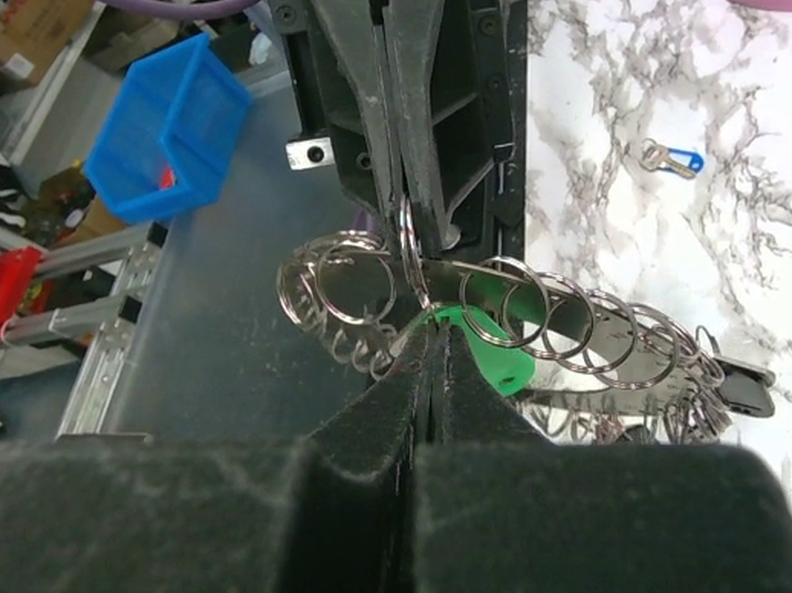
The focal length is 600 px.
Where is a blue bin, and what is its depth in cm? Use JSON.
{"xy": [184, 110], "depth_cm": 78.8}
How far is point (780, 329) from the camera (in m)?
0.423
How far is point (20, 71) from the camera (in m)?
1.944
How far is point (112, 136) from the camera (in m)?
0.835
